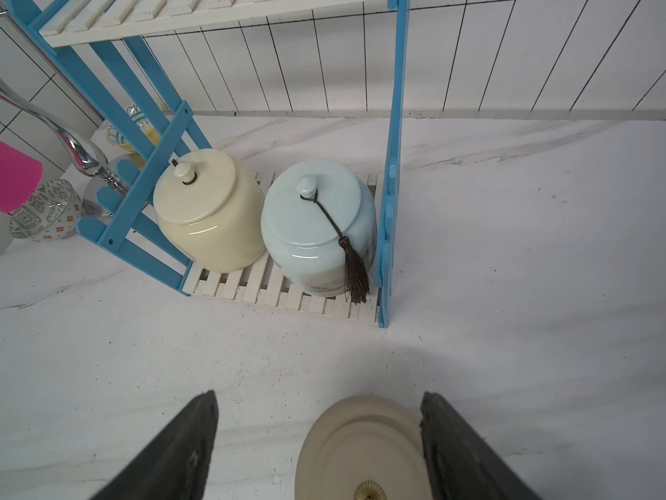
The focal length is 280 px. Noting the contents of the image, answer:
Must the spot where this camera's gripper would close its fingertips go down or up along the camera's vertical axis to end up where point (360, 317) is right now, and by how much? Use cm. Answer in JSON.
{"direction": "down", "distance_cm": 2.5}

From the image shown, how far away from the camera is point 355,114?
0.55m

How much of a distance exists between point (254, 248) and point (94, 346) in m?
0.28

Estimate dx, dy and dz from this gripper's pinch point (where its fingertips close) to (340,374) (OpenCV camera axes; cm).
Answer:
(1.2, 8.5, 23.1)

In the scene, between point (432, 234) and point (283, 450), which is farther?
point (432, 234)

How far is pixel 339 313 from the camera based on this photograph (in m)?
0.35

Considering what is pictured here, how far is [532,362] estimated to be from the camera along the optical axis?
0.31 m

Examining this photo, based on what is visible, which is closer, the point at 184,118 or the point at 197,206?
the point at 197,206

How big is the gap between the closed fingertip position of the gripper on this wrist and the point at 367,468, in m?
0.14

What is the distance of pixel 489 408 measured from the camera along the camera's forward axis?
0.964ft

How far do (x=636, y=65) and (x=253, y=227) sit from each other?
1.816ft

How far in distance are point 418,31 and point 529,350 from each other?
0.42m

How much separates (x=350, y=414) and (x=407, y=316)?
154mm

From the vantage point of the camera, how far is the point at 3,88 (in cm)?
34.1

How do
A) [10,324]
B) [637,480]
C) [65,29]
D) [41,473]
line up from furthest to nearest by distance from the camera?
[10,324] > [41,473] > [637,480] > [65,29]

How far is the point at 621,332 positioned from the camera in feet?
1.02

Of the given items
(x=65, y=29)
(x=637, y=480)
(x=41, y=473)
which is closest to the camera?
(x=65, y=29)

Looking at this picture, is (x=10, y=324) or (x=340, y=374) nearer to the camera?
(x=340, y=374)

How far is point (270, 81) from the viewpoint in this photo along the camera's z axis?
54.0 cm

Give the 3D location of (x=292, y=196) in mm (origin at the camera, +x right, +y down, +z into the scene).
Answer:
(-41, -49, 276)

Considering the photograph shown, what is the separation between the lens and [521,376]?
0.30 meters

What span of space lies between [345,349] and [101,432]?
1.047 ft

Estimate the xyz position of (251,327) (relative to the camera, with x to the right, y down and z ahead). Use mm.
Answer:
(-111, 97, 367)

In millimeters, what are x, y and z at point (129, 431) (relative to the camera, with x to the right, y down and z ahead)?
(-250, 207, 326)

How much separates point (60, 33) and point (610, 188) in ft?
2.00

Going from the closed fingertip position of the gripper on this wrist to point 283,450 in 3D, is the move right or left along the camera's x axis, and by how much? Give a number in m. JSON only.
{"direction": "left", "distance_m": 0.050}

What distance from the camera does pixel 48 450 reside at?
0.33 meters
